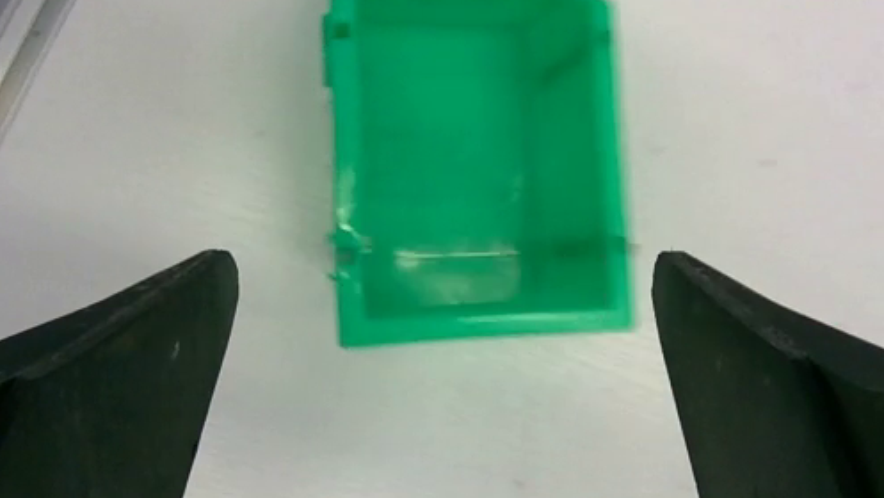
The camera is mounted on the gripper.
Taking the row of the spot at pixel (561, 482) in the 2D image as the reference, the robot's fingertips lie above it.
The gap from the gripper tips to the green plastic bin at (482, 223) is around 8.1 in.
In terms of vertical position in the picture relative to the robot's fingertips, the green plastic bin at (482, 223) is further up.
